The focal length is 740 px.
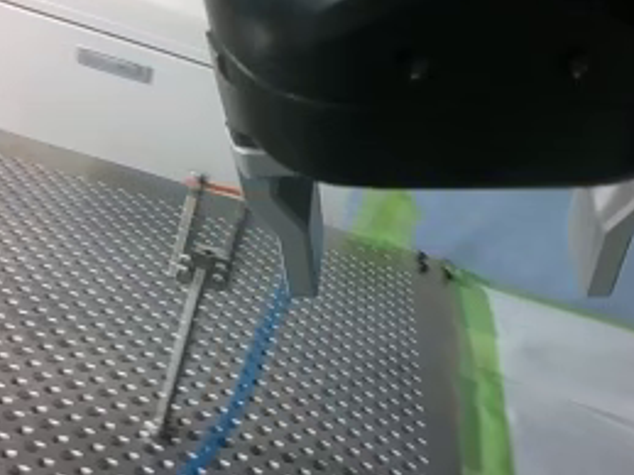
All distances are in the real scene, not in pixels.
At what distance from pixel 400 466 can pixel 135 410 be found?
0.567ft

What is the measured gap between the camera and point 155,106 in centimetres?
124.1

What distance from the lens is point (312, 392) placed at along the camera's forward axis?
1.760 ft

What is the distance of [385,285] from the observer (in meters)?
0.732

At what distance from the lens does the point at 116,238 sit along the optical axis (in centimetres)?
66.7

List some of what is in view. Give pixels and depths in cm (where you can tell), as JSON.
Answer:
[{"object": "blue cable", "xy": [243, 383]}, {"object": "thin post", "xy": [187, 319], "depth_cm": 42.9}]

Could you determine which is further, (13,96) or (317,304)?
(13,96)

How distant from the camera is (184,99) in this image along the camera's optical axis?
123.5 centimetres

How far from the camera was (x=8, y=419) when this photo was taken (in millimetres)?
438

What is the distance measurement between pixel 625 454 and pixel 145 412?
384 mm

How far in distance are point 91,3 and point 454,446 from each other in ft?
3.392

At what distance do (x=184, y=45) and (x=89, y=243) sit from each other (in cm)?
66.8

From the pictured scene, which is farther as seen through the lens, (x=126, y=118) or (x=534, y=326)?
(x=126, y=118)

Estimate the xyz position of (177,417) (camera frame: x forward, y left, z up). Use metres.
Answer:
(0.475, 0.087, -0.113)

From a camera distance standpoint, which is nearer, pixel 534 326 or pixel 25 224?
pixel 25 224

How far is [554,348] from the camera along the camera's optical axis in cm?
72.1

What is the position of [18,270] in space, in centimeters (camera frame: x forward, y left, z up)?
(58.0, 22.1, -2.5)

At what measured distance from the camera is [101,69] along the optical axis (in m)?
1.226
